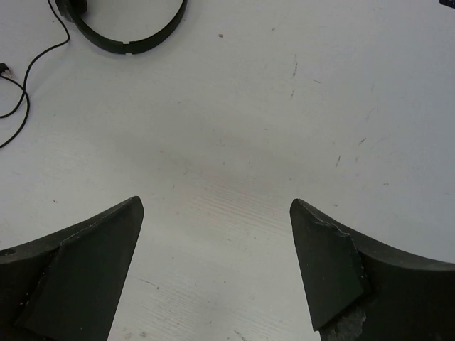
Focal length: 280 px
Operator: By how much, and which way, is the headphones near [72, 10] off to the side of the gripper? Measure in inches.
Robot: About 7.6 inches to the left, I think.
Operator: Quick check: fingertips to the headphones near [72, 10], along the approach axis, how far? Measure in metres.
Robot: Around 0.301 metres forward.
